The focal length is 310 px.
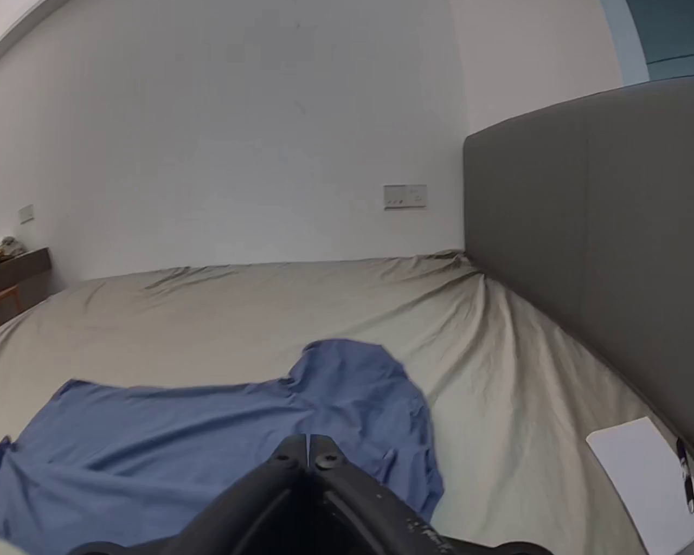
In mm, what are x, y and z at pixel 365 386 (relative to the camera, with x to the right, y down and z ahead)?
(31, 165, 450)

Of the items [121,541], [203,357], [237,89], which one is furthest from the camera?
[237,89]

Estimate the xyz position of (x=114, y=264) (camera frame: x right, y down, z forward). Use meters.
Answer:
(-1.200, -0.096, 1.299)

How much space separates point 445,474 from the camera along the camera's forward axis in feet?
0.965

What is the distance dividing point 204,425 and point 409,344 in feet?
1.313

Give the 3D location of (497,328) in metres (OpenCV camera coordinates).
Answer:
(0.335, 0.106, 0.628)

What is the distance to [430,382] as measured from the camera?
1.535 feet

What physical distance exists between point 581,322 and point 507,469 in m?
0.401

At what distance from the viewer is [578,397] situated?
0.381 m

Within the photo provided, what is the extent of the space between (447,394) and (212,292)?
81.9cm

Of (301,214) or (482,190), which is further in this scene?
(301,214)

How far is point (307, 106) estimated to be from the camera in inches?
44.62

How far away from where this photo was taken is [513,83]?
2.477ft

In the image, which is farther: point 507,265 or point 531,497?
point 507,265

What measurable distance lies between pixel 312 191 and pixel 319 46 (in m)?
0.640

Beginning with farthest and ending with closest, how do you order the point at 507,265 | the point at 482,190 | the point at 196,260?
1. the point at 196,260
2. the point at 482,190
3. the point at 507,265

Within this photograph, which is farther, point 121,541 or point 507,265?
point 507,265

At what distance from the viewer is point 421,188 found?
48.36 inches

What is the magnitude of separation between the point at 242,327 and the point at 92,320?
1.859 ft

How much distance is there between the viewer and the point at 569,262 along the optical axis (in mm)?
562

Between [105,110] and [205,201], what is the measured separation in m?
0.782

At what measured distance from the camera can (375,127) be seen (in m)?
1.161

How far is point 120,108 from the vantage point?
1079mm
